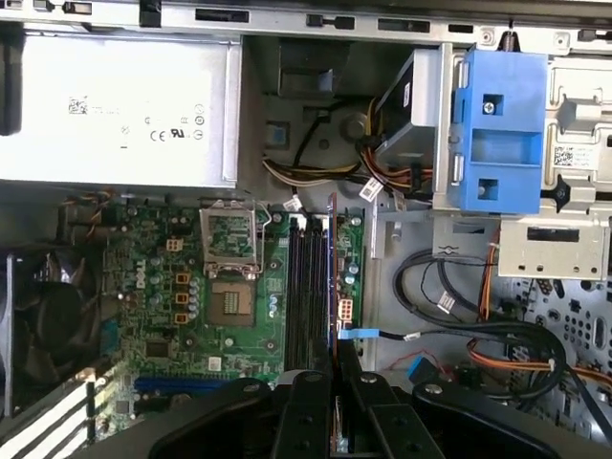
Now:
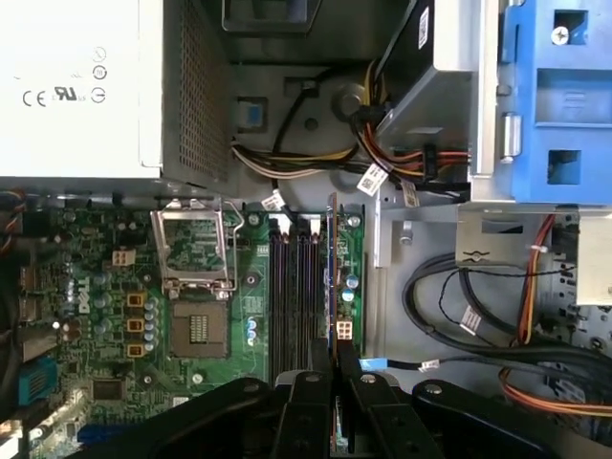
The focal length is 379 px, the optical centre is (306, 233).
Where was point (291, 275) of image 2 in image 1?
[305, 262]
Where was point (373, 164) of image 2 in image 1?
[372, 178]
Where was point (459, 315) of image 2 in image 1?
[437, 297]
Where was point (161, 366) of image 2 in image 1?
[199, 332]
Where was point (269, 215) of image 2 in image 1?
[289, 215]
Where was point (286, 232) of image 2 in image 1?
[303, 228]
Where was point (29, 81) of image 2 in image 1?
[154, 125]
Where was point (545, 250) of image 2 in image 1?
[498, 246]
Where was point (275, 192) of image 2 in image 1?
[295, 197]
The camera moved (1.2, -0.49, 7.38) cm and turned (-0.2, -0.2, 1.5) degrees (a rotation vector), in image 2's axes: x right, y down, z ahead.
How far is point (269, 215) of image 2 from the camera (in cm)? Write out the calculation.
Same point in image 1: (289, 215)
Lens distortion: small
Corrected for the turn = (289, 215) rotated by (0.2, 0.2, -1.5) degrees = (290, 214)
Parallax in x = 290 - 269 = 21 px
Pixels from centre = 290 - 306 = -16 px
Depth = (focal length * move right - pixels from centre * move ahead) / parallax = (379 * 1.2 - (-16) * 7.38) / 21 = (454.8 - (-118.08)) / 21 = 572.88 / 21 = 27.3 cm
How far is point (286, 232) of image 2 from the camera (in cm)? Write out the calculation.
Same point in image 1: (303, 228)
Lens distortion: small
Corrected for the turn = (303, 228) rotated by (0.2, 0.2, -1.5) degrees = (304, 227)
Parallax in x = 304 - 286 = 18 px
Pixels from centre = 304 - 306 = -2 px
Depth = (focal length * move right - pixels from centre * move ahead) / parallax = (379 * 1.2 - (-2) * 7.38) / 18 = (454.8 - (-14.76)) / 18 = 469.56 / 18 = 26.1 cm
